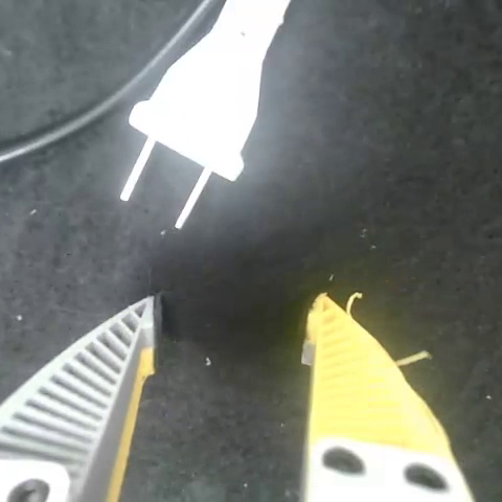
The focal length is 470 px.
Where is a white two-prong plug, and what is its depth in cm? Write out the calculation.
Pixel: (202, 111)
Opposite edges: (153, 92), (254, 120)
Span in pixels = √((254 − 153)² + (120 − 92)²) = 105 px
Actual span ≈ 2.0 cm
Distance = focal length × actual span / span in pixels = 470 × 2.0 / 105 = 9.0 cm
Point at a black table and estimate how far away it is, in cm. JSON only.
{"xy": [426, 158], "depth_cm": 10.5}
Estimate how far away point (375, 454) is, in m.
0.074
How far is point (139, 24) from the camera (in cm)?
9.3
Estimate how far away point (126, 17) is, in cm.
9.2
